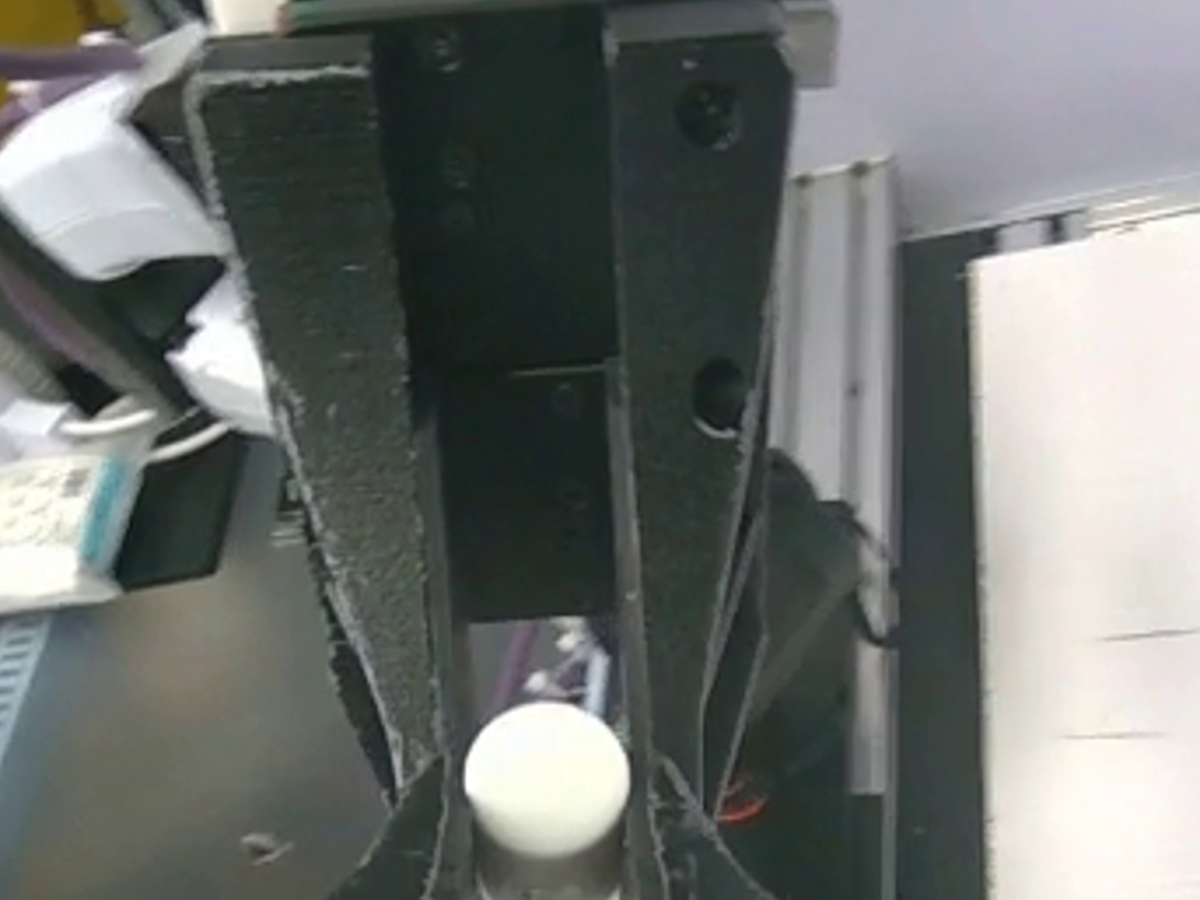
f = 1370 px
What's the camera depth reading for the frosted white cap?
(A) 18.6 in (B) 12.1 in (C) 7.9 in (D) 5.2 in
(D)
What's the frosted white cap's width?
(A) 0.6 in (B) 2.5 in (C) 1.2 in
(A)
